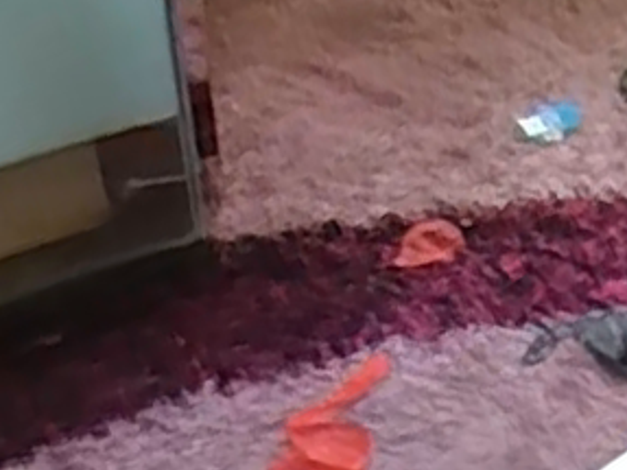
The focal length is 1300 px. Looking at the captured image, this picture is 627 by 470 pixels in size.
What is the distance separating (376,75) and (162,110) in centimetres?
63.2

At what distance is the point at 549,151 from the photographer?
2.140m

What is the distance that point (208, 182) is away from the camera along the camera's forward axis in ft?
6.772

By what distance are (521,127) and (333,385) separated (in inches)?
25.32

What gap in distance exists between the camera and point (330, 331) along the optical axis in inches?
72.80

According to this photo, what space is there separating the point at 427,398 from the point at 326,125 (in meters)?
0.649

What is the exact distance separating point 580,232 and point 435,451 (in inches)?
19.24

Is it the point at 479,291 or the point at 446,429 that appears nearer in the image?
the point at 446,429

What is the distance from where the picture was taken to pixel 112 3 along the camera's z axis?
175.4cm

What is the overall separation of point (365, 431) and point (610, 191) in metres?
0.638

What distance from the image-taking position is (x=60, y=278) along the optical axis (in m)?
1.869

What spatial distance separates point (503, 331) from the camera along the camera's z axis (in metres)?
1.831

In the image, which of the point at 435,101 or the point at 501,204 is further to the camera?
the point at 435,101

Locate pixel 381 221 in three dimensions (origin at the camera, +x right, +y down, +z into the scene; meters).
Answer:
(0.106, -0.020, 2.028)

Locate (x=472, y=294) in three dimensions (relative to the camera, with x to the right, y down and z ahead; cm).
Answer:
(23.3, 8.6, 189.3)

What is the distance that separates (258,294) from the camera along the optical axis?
1.892m

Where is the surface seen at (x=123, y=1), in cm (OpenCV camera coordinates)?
(-25.2, -31.0, 175.1)

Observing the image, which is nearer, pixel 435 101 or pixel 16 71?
pixel 16 71

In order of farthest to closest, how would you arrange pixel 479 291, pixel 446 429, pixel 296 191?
pixel 296 191, pixel 479 291, pixel 446 429

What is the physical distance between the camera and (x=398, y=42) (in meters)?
2.416

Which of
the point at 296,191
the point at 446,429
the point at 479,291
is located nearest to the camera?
the point at 446,429

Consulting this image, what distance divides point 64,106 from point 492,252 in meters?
0.664

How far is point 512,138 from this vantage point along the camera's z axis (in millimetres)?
2180
